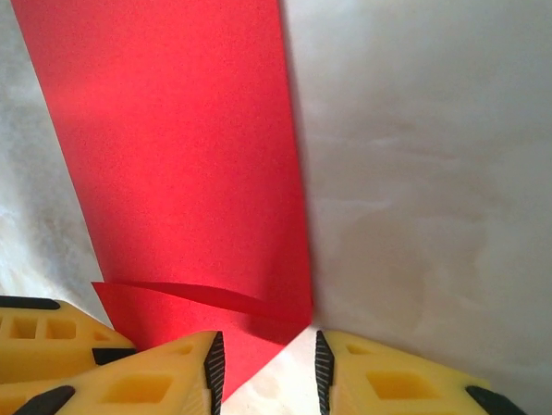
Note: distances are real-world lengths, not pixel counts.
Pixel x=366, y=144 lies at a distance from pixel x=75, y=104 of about 11cm.
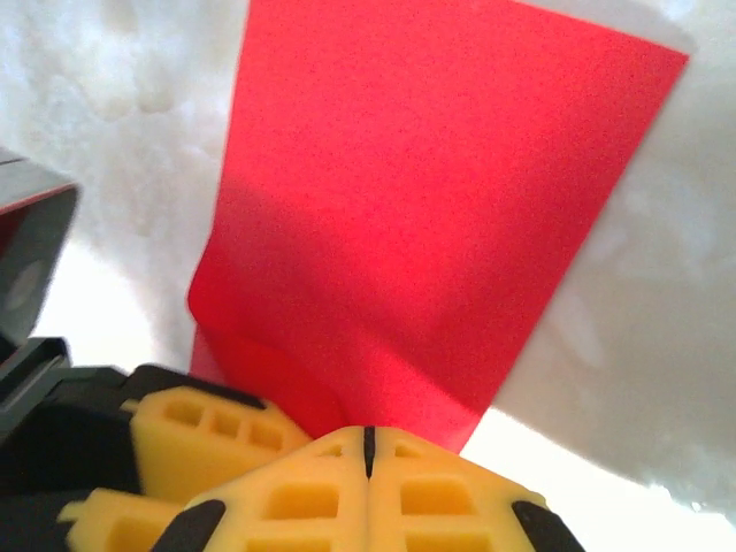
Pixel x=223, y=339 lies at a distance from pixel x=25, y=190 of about 8cm.
